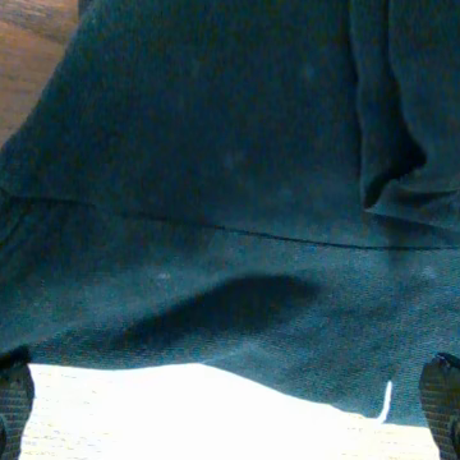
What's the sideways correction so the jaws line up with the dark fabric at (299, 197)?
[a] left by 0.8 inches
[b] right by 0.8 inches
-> b
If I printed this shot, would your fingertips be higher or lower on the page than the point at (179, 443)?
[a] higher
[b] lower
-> a
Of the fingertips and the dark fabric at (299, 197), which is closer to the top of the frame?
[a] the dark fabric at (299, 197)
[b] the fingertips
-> a
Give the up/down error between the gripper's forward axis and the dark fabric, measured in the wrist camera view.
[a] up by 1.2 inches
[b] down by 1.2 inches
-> a
